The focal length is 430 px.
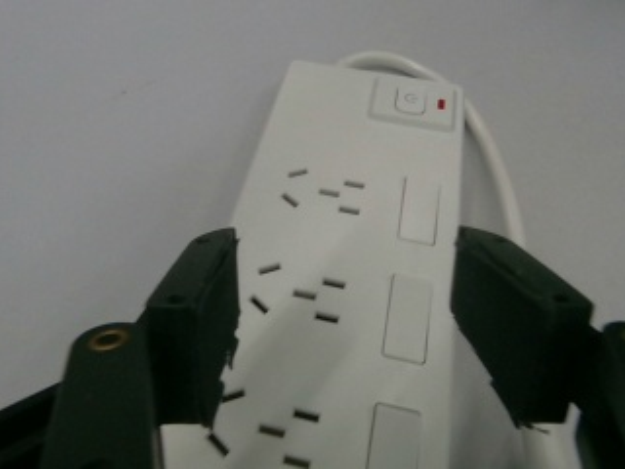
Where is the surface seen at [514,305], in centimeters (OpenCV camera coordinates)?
(3.7, 1.3, 7.9)

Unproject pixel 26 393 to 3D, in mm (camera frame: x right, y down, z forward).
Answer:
(-104, 58, 149)

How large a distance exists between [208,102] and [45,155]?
85 mm

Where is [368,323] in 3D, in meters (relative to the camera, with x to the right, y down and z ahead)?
(0.018, 0.030, 0.142)

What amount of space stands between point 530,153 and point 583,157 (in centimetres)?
2.6

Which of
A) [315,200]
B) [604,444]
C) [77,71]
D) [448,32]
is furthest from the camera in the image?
[448,32]

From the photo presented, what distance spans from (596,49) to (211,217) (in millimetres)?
246

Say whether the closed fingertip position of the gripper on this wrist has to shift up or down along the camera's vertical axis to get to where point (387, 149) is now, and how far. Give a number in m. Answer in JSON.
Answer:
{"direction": "up", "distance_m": 0.043}

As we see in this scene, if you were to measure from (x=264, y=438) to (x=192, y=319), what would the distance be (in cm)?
7.1

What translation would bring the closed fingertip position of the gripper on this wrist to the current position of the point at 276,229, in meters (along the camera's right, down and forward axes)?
(-0.020, -0.009, 0.045)

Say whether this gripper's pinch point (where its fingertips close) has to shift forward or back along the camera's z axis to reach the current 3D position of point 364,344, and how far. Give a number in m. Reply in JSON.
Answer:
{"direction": "forward", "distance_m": 0.024}

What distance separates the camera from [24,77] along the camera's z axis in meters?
0.233

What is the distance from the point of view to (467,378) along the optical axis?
0.514ft

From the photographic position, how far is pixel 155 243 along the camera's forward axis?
7.15 inches

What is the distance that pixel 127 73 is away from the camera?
0.236 meters

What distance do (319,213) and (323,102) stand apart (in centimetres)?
6.0

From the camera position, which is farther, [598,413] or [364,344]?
[364,344]

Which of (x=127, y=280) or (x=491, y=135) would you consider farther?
(x=491, y=135)

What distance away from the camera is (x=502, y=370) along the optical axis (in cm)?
8.3

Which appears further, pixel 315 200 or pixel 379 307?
pixel 315 200

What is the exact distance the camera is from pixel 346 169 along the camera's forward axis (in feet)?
0.571

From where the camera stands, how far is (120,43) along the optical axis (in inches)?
9.78

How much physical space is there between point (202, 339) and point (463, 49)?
0.245m

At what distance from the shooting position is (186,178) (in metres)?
0.199

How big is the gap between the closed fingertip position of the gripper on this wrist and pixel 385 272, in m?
0.043

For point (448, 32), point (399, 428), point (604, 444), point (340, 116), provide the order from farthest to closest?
point (448, 32), point (340, 116), point (399, 428), point (604, 444)

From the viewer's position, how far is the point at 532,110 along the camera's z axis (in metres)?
0.228
